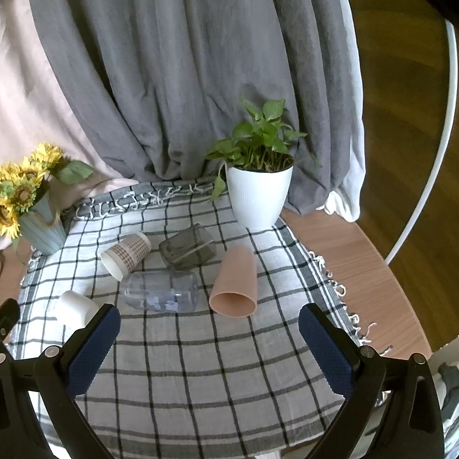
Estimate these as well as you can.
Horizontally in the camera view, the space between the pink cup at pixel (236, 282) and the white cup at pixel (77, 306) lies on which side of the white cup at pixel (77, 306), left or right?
right
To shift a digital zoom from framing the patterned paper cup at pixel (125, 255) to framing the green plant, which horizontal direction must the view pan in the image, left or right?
right
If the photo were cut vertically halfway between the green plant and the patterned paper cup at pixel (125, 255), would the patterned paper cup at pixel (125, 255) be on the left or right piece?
left
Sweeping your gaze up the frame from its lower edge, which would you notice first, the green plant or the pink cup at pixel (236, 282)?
the pink cup
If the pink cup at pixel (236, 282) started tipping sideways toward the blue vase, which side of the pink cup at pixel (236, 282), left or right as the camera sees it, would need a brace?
left
